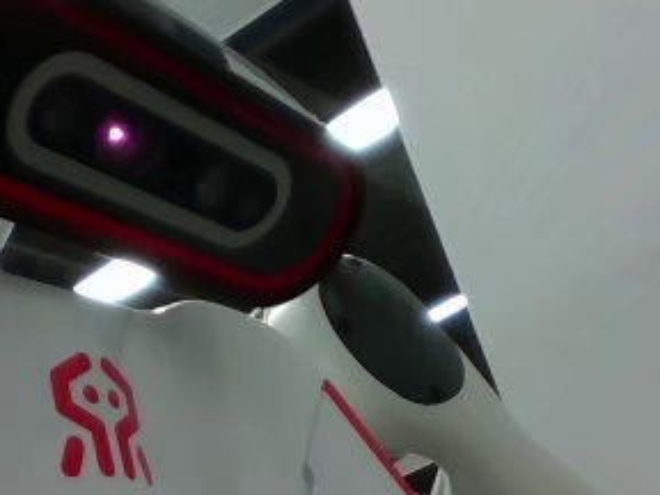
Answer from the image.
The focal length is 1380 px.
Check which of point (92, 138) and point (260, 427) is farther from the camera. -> point (260, 427)
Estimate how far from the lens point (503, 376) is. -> 90.3 cm
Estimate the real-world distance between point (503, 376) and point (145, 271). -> 60.9 cm
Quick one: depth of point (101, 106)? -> 28.8 cm
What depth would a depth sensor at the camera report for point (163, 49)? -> 29.1 cm
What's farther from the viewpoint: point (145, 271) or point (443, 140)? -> point (443, 140)
